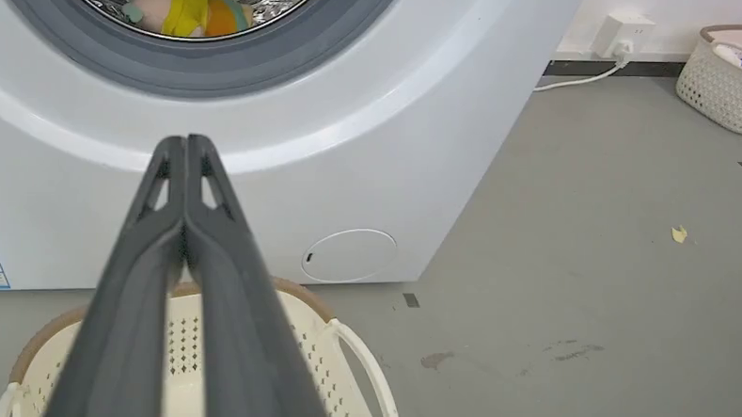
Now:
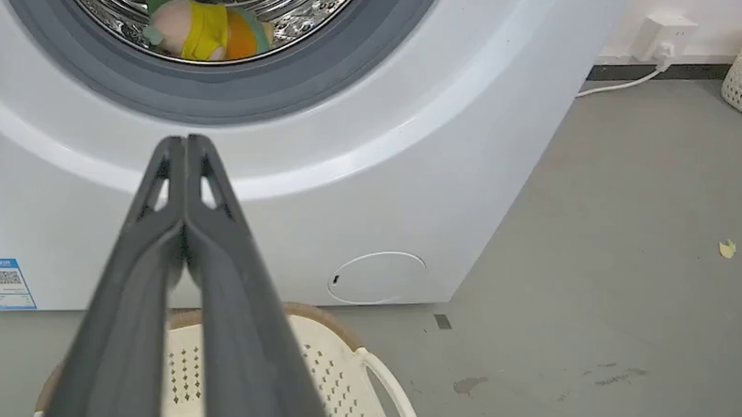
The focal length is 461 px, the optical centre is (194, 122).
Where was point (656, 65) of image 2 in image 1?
[616, 62]
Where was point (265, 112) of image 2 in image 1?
[244, 86]
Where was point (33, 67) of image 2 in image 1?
[11, 34]
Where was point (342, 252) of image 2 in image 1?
[316, 229]
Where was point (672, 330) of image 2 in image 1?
[627, 309]
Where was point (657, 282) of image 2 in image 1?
[614, 264]
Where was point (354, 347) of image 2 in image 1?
[326, 319]
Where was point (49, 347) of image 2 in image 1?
[21, 326]
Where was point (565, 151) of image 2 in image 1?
[529, 140]
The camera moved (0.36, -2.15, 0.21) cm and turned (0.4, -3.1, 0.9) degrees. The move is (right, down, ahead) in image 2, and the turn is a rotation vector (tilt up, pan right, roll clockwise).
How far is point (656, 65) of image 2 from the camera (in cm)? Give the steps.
Match in image 1: (616, 62)
Lens distortion: too large to triangulate
Estimated depth ≈ 95.3 cm
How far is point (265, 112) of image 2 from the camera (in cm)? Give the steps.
Match in image 1: (244, 86)
Lens distortion: small
With the camera's turn undone = (244, 86) rotated by (-0.4, 3.1, -0.9) degrees = (269, 88)
Parallax in y = 88 − 112 = -24 px
Pixels from centre = 88 − 122 = -34 px
Depth = (focal length × move down − pixels from centre × move ahead) / parallax = (461 × (-2.15) − (-34) × 0.21) / (-24) = (-991.15 − (-7.14)) / (-24) = -984.01 / (-24) = 41.0 cm
